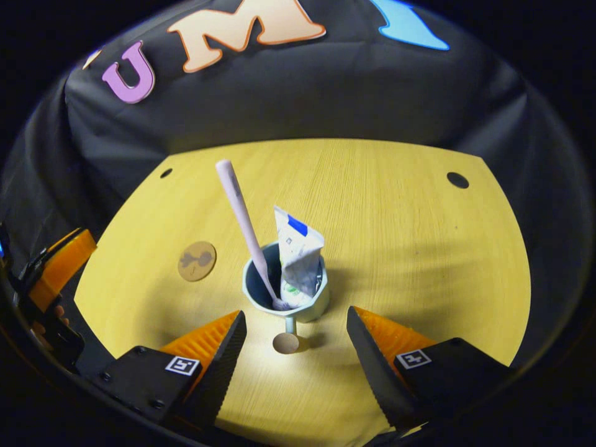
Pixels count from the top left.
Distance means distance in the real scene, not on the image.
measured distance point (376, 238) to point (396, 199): 106 millimeters
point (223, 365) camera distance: 76 millimeters
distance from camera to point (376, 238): 298 millimeters
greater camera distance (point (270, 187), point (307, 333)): Point (270, 187)
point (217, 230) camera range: 374 millimeters
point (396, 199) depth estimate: 340 millimeters
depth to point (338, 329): 221 millimeters
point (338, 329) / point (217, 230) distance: 297 millimeters
